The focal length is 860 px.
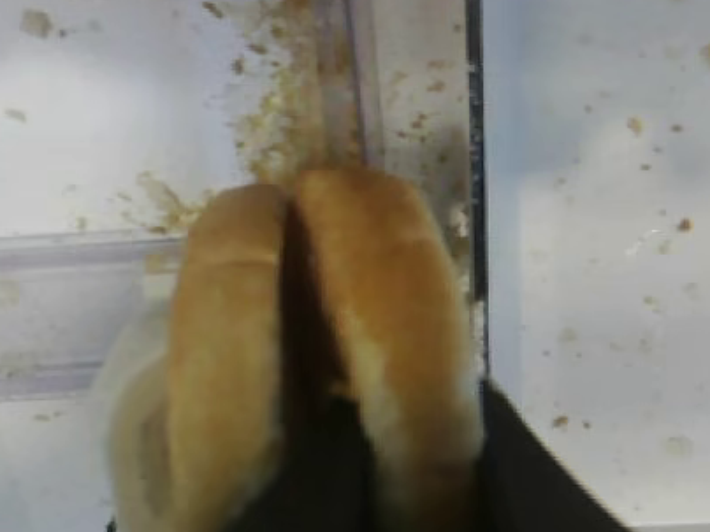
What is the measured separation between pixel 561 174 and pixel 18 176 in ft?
0.360

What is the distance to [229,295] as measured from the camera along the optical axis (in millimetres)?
111

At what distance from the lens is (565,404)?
0.193 metres

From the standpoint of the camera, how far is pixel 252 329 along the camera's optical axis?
0.108 m

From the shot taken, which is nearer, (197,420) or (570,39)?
(197,420)

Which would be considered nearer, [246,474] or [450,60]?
[246,474]

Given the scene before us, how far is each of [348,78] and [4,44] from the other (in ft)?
0.215

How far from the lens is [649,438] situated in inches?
7.67

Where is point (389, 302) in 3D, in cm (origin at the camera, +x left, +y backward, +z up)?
(-0.4, -10.2, -0.4)

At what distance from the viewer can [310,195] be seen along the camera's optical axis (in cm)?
12.8

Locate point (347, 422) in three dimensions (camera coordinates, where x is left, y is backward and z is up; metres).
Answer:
(0.001, -0.102, -0.018)

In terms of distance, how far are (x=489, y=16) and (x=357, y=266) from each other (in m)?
0.073

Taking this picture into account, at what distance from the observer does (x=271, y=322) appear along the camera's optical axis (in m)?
0.109

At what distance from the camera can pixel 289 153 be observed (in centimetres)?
17.4

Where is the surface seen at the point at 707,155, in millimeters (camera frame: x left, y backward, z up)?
(-69, -165, 22)

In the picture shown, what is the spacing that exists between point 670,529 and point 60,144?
16.3 cm

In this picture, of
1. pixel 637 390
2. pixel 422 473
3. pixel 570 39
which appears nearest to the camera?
pixel 422 473

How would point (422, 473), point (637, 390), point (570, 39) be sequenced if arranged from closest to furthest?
point (422, 473) → point (570, 39) → point (637, 390)

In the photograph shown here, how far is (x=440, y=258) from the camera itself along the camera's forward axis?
0.362ft

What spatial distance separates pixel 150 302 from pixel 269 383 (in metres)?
0.091

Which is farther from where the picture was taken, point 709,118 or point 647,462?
point 647,462

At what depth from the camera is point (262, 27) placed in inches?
6.45

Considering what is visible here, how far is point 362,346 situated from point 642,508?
0.436 ft
